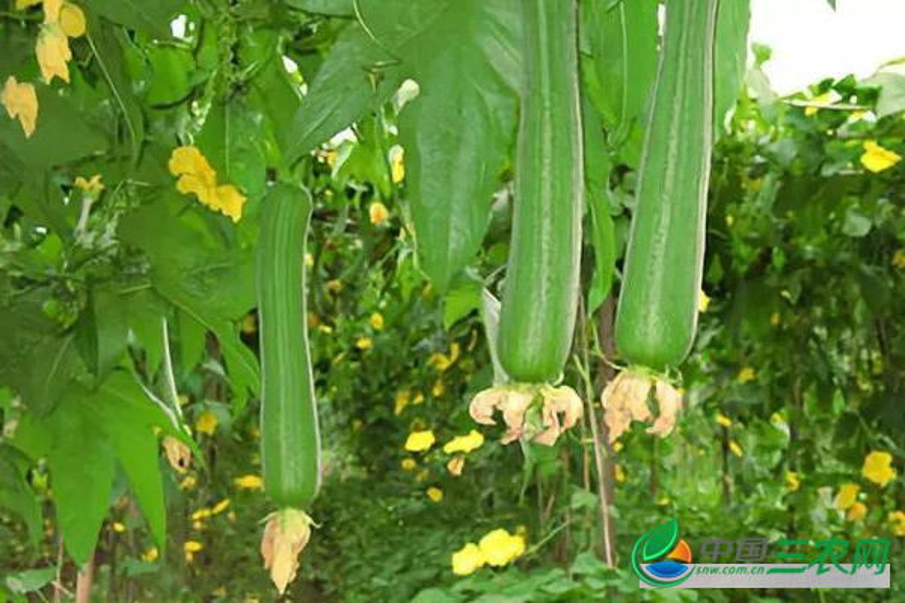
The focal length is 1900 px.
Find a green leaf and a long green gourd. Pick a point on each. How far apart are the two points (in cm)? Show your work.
Green leaf: pixel (79, 477), depth ~ 195.6 cm
Long green gourd: pixel (285, 352), depth ~ 153.5 cm
Difference across the image ~ 28.6 cm
Depth difference = 195.6 - 153.5 = 42.1 cm
Total distance = sqrt(difference across the image**2 + depth difference**2) = sqrt(28.6**2 + 42.1**2) = 50.9 cm
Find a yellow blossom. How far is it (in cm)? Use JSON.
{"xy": [53, 52], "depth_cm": 165.8}
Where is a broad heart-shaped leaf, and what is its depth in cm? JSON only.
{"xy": [341, 91], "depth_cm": 144.1}
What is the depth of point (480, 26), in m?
1.391
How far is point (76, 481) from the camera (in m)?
1.955
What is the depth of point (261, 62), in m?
1.867
